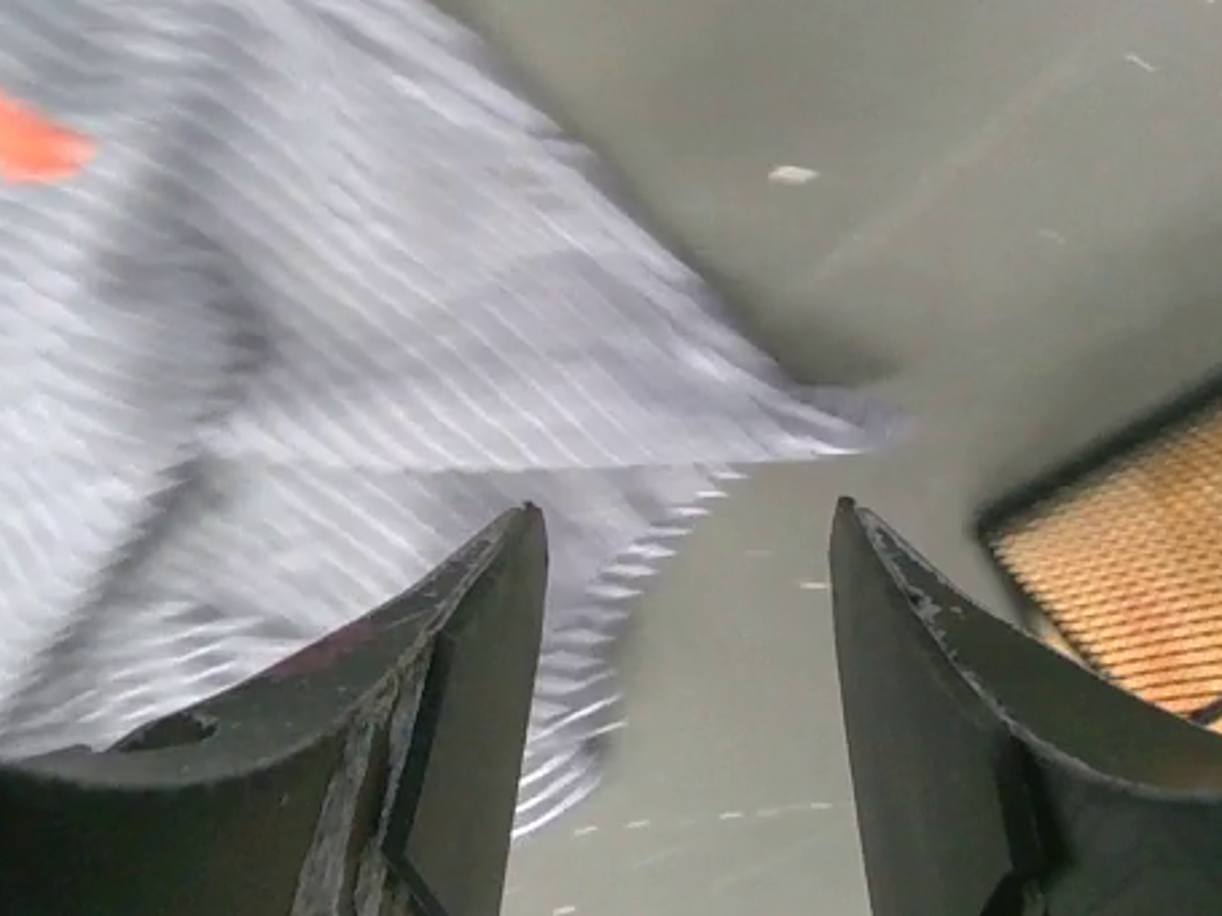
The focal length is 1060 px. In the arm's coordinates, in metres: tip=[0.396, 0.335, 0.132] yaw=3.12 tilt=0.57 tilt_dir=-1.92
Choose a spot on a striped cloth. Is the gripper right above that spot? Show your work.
Striped cloth: pixel (205, 366)
Where the gripper would land: (597, 322)
Gap right in the image ≈ -0.089 m
Gap up in the image ≈ -0.007 m
Image right, in the arm's axes = (cos(yaw), sin(yaw)) = (cos(3.12), sin(3.12)) = (-1.000, 0.022)
Image up, in the arm's axes = (-sin(yaw), cos(yaw)) = (-0.022, -1.000)
Move = gap right × image right + gap up × image up = -0.089 × (-1.000, 0.022) + (-0.007) × (-0.022, -1.000) = (0.089, 0.005) m
Goal = tip + move = (0.396, 0.335) + (0.089, 0.005) = (0.485, 0.340) m
Length of the move = √(0.089² + 0.005²) = 0.089 m
Lined up (within 0.02 m)? 0.089 ≥ 0.02, so no
